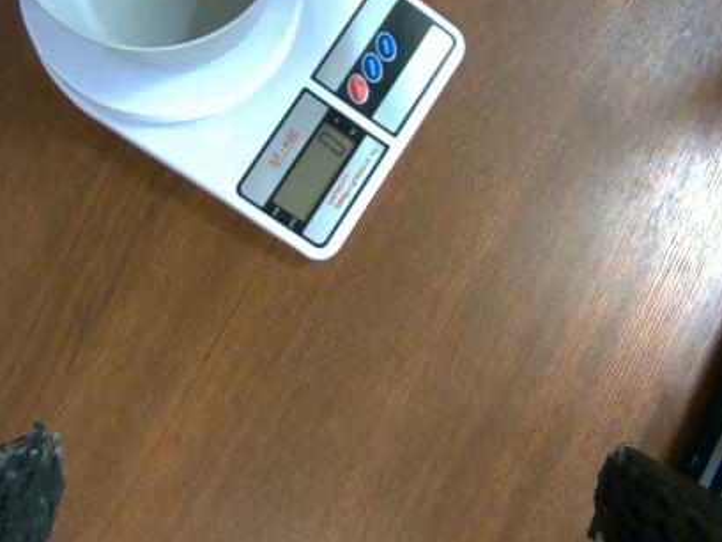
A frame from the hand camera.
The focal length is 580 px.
> Is the spot at pixel (x=418, y=117) less than 10 centimeters away from where the picture was taken?
No.
> need distance the spot at pixel (x=572, y=195) to the spot at pixel (x=92, y=112)
Answer in centimetres.
26.8 centimeters.
> How far back from the lens is the spot at pixel (x=600, y=349)? Answer in centimetres.
33.1 centimeters.
> Where along the depth axis is the spot at pixel (x=92, y=112), counting from the camera? Answer in centimetres.
29.1 centimeters.
> What depth would a depth sensor at the camera report for the spot at pixel (x=383, y=30)? Answer in centimetres.
31.5 centimeters.
> I want to know how far the spot at pixel (x=572, y=195) is from the camera. Answer in centimetres.
33.7 centimeters.
> Looking at this photo, what's the depth of the spot at pixel (x=455, y=325)? Answer in centimetres.
32.4 centimeters.
> Tell me the distance from the camera to the spot at pixel (x=386, y=484). Answer in centimetres.
31.2 centimeters.
